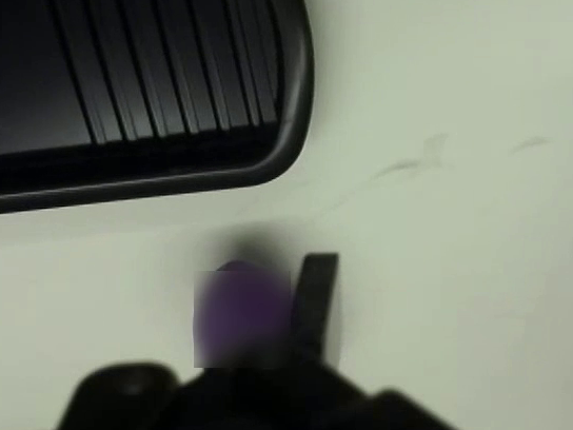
the surface at 240,246 range from camera ... 44.7 cm.
the surface at 555,44 range from camera ... 36.4 cm.
the surface at 293,98 range from camera ... 38.3 cm.
the surface at 274,157 range from camera ... 39.5 cm.
the surface at 302,145 range from camera ... 41.3 cm.
the surface at 513,196 range from camera ... 40.2 cm.
spatial distance the surface at 240,246 to the surface at 274,157 ... 7.2 cm.
